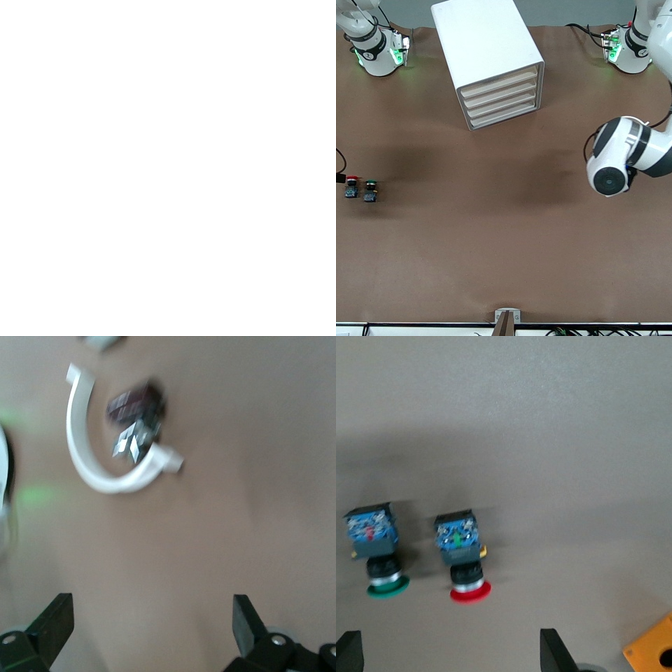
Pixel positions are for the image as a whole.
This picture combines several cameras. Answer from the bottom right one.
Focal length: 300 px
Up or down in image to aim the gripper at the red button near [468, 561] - up
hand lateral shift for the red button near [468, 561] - right: 1 centimeter
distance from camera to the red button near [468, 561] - 26 centimeters
